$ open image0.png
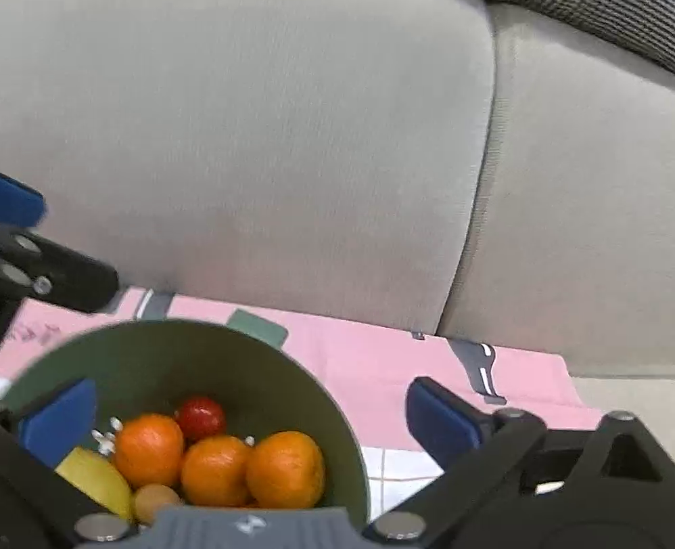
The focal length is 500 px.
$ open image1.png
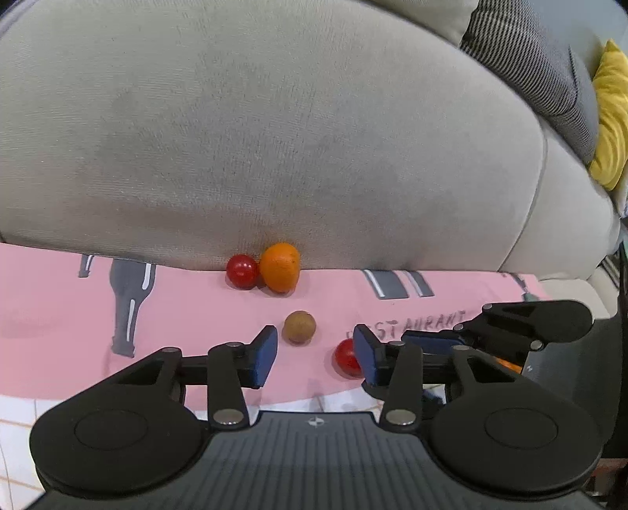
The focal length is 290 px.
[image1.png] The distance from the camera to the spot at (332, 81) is 209 millimetres.
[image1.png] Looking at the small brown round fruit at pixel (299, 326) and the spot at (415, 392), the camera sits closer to the spot at (415, 392).
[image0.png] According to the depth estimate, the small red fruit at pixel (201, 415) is 267 millimetres from the camera.
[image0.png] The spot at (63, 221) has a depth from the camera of 364 millimetres.
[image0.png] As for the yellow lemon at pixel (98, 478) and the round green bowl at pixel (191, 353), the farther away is the round green bowl.
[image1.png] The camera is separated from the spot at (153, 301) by 214 millimetres.
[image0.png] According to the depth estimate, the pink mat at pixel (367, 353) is 377 millimetres from the camera.
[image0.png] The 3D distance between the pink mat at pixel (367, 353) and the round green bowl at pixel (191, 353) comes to 149 millimetres.
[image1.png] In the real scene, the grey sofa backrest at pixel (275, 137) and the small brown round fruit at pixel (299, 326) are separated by 152 millimetres, point to point.
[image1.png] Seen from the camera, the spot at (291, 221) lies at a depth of 264 millimetres.
